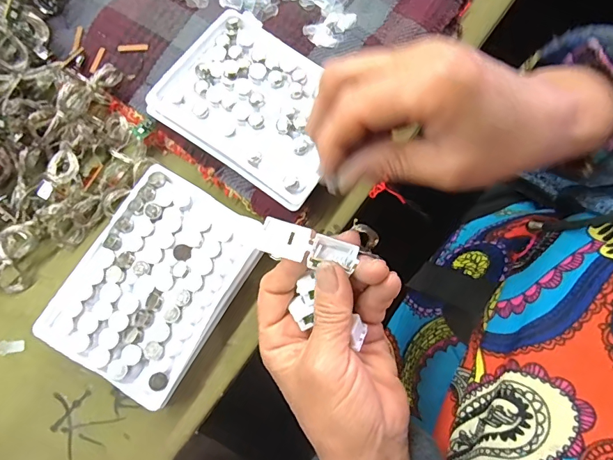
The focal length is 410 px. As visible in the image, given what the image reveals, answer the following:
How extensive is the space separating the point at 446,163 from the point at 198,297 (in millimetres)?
167

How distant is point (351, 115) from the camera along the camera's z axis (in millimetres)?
181

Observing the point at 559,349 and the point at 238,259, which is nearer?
the point at 559,349

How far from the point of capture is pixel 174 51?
0.307 metres

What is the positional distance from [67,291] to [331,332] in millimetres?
169

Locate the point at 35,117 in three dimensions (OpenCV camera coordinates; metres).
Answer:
(-0.186, -0.078, 0.284)

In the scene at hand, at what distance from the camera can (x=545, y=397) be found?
8.54 inches

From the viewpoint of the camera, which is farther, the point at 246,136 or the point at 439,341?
the point at 439,341

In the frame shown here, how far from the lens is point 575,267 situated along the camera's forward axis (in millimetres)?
228

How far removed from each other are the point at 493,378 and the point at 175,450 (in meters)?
0.202

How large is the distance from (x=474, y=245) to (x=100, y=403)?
332 millimetres

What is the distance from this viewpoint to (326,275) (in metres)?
0.217

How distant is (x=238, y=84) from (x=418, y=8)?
0.156m

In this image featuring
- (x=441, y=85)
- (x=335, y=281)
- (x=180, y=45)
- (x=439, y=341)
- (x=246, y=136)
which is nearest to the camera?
(x=441, y=85)

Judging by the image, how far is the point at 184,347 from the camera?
0.258 metres

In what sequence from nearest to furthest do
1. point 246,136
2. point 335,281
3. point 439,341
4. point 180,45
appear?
point 335,281, point 246,136, point 180,45, point 439,341

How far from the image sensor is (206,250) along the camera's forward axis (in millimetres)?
264

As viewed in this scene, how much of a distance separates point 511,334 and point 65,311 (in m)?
0.274

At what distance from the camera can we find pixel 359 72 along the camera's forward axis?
7.38 inches

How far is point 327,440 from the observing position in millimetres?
212

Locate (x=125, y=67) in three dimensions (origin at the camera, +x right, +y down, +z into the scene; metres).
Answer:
(-0.134, -0.120, 0.305)

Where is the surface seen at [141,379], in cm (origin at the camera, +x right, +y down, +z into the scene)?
(-9.9, 9.0, 25.0)
